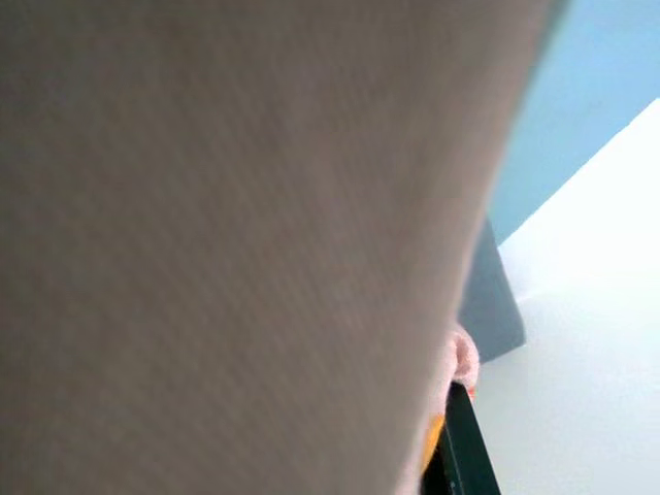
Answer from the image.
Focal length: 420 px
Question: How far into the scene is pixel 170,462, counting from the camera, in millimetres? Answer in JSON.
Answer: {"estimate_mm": 54}

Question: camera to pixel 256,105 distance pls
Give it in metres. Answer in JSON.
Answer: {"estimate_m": 0.052}

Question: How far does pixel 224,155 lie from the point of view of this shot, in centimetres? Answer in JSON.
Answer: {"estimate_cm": 5.3}

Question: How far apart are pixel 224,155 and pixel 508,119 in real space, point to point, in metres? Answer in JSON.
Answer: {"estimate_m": 0.062}

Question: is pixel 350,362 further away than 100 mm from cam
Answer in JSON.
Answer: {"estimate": false}

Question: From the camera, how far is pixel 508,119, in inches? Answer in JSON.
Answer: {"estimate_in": 3.4}

